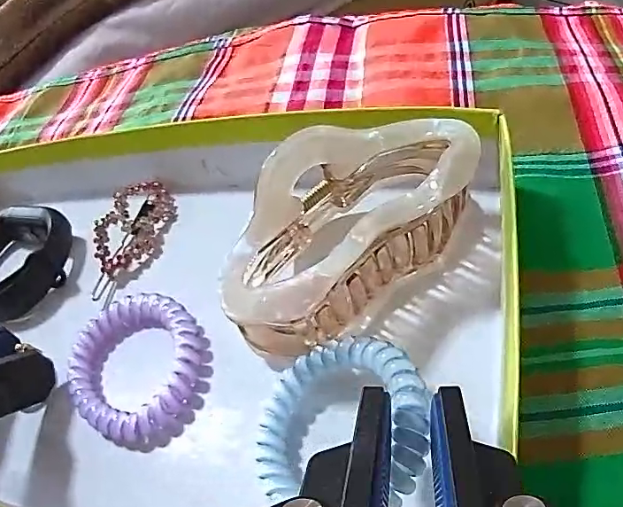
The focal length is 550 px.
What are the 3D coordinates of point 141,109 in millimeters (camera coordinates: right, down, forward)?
(-95, -78, 283)

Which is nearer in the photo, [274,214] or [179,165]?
[274,214]

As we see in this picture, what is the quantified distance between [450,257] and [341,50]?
14.5 cm

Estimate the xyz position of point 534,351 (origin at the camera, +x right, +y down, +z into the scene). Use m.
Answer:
(0.065, 0.029, 0.150)

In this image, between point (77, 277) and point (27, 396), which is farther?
point (77, 277)

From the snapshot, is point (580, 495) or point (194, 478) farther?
point (194, 478)

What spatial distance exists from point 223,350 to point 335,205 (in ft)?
0.195

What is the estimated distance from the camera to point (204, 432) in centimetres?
15.7

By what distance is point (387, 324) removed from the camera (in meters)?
0.165

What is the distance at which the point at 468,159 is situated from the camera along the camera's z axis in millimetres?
154

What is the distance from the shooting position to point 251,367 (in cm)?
16.8

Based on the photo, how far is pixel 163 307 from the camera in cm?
18.6

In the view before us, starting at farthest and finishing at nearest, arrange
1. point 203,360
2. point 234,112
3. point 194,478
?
point 234,112 → point 203,360 → point 194,478

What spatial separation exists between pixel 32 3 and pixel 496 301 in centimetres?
55.4

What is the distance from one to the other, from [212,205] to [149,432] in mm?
97

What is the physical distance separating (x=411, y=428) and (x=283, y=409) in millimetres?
43

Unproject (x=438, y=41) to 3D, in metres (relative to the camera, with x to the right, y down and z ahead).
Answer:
(0.061, -0.108, 0.256)

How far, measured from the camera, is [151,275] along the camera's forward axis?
0.204 metres

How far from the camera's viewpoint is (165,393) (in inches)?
6.38

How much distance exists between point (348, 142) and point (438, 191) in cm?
3.4

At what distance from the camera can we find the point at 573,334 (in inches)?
5.88

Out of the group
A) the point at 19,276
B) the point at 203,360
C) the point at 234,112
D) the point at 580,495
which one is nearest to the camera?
the point at 580,495

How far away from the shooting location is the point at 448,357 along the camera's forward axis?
0.154m
